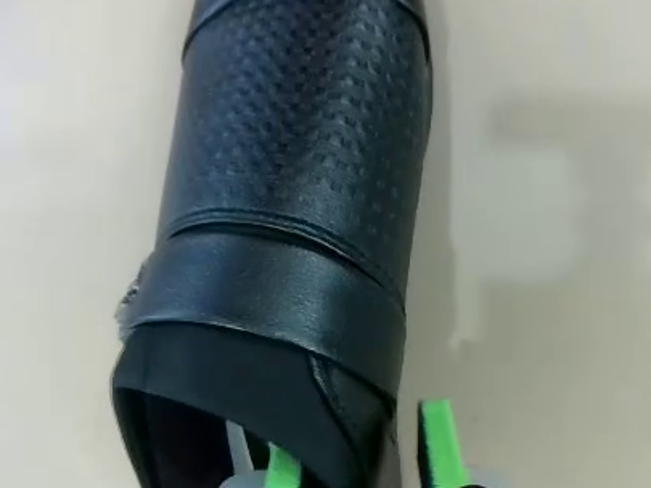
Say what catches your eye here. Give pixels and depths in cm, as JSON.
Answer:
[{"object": "shoe", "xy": [293, 183], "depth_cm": 12.7}]

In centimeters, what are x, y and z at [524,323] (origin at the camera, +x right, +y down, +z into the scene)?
(6.7, 2.7, 18.8)

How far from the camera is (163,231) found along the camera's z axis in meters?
0.14

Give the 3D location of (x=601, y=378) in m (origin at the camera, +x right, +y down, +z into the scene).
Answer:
(0.095, 0.046, 0.182)

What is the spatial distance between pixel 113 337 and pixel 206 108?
142 millimetres

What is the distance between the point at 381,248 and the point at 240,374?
0.142 feet

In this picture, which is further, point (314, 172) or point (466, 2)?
point (466, 2)

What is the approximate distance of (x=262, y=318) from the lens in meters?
0.11

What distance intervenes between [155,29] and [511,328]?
17.7 centimetres

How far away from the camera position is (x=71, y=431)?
266mm

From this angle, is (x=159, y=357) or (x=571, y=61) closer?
(x=159, y=357)

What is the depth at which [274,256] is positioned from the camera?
119 mm

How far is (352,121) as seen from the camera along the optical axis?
13.4 centimetres

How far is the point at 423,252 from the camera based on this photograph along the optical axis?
7.73 inches

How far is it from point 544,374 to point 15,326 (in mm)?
247

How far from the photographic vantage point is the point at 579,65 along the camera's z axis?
0.559 feet

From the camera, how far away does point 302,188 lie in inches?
4.99
